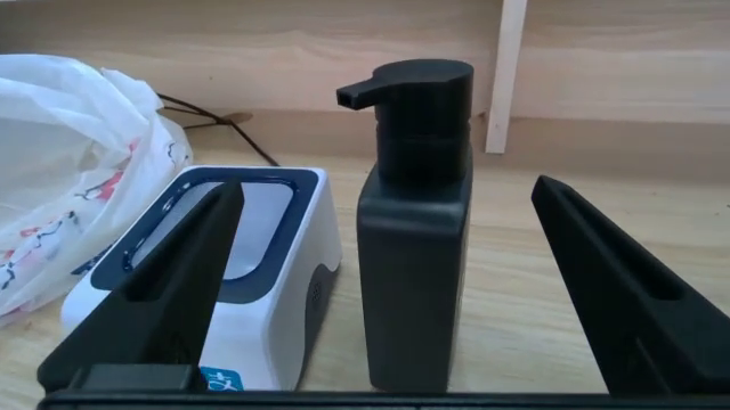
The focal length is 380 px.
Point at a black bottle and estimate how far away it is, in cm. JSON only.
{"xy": [414, 203], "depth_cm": 11.2}
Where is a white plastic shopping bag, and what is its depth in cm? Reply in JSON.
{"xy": [95, 154], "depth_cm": 39.6}
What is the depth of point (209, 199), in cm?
10.4
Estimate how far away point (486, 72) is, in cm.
41.6
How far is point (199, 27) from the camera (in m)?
0.488
